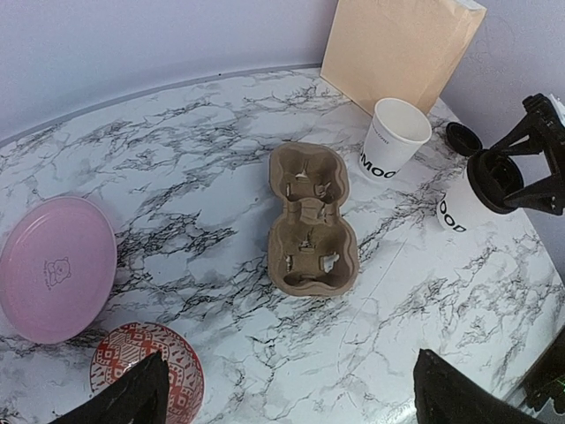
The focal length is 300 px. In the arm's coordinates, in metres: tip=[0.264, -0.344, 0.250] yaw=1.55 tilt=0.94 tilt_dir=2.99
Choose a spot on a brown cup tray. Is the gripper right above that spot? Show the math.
Brown cup tray: pixel (312, 243)
Where the gripper would land: (255, 369)
Error right in the picture ~ 0.070 m
Error up in the picture ~ 0.156 m
Picture right, in the arm's axes = (cos(yaw), sin(yaw)) = (cos(1.55), sin(1.55)) = (0.021, 1.000)
Picture up, in the arm's axes = (-sin(yaw), cos(yaw)) = (-1.000, 0.021)
Move = error right * picture right + error up * picture up = 0.070 * (0.021, 1.000) + 0.156 * (-1.000, 0.021) = (-0.155, 0.073) m
Goal = tip + move = (0.264, -0.344) + (-0.155, 0.073) = (0.109, -0.271) m
Length of the move = sqrt((-0.155)**2 + 0.073**2) = 0.171 m
Lined up (within 0.02 m)? 0.171 >= 0.02, so no
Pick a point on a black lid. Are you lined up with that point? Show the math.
Black lid: pixel (495, 177)
Where the gripper would land: (255, 369)
Error right in the picture ~ 0.265 m
Error up in the picture ~ 0.185 m
Picture right, in the arm's axes = (cos(yaw), sin(yaw)) = (cos(1.55), sin(1.55)) = (0.021, 1.000)
Picture up, in the arm's axes = (-sin(yaw), cos(yaw)) = (-1.000, 0.021)
Move = error right * picture right + error up * picture up = 0.265 * (0.021, 1.000) + 0.185 * (-1.000, 0.021) = (-0.179, 0.269) m
Goal = tip + move = (0.264, -0.344) + (-0.179, 0.269) = (0.085, -0.075) m
Length of the move = sqrt((-0.179)**2 + 0.269**2) = 0.323 m
Lined up (within 0.02 m)? 0.323 >= 0.02, so no
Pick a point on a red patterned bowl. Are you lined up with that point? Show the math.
Red patterned bowl: pixel (134, 340)
Where the gripper would land: (255, 369)
Error right in the picture ~ -0.131 m
Error up in the picture ~ 0.019 m
Picture right, in the arm's axes = (cos(yaw), sin(yaw)) = (cos(1.55), sin(1.55)) = (0.021, 1.000)
Picture up, in the arm's axes = (-sin(yaw), cos(yaw)) = (-1.000, 0.021)
Move = error right * picture right + error up * picture up = -0.131 * (0.021, 1.000) + 0.019 * (-1.000, 0.021) = (-0.022, -0.131) m
Goal = tip + move = (0.264, -0.344) + (-0.022, -0.131) = (0.242, -0.475) m
Length of the move = sqrt((-0.022)**2 + (-0.131)**2) = 0.133 m
Lined up (within 0.02 m)? 0.133 >= 0.02, so no
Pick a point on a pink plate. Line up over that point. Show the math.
Pink plate: pixel (57, 260)
Where the gripper would land: (255, 369)
Error right in the picture ~ -0.271 m
Error up in the picture ~ 0.105 m
Picture right, in the arm's axes = (cos(yaw), sin(yaw)) = (cos(1.55), sin(1.55)) = (0.021, 1.000)
Picture up, in the arm's axes = (-sin(yaw), cos(yaw)) = (-1.000, 0.021)
Move = error right * picture right + error up * picture up = -0.271 * (0.021, 1.000) + 0.105 * (-1.000, 0.021) = (-0.111, -0.269) m
Goal = tip + move = (0.264, -0.344) + (-0.111, -0.269) = (0.153, -0.613) m
Length of the move = sqrt((-0.111)**2 + (-0.269)**2) = 0.291 m
Lined up to begin with (within 0.02 m)? 0.291 >= 0.02, so no
